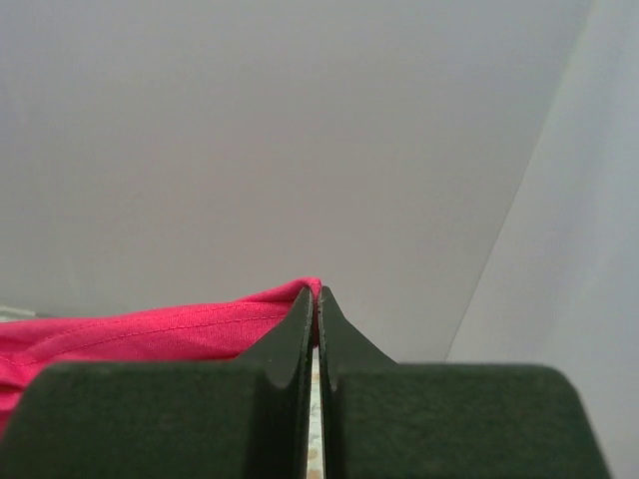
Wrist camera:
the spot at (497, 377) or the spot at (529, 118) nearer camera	spot at (497, 377)
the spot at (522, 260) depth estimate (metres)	0.566
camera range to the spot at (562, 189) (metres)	0.492
